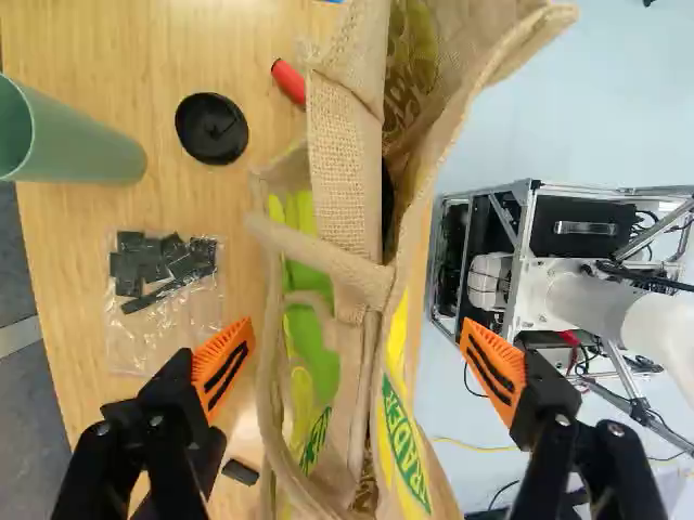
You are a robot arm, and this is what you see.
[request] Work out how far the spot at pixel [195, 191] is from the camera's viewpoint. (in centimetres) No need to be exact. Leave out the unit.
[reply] 37
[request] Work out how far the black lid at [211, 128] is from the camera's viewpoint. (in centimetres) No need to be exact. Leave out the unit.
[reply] 34
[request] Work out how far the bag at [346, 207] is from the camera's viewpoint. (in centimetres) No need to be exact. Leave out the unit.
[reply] 12
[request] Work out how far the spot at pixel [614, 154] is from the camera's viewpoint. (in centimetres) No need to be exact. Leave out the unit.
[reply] 117
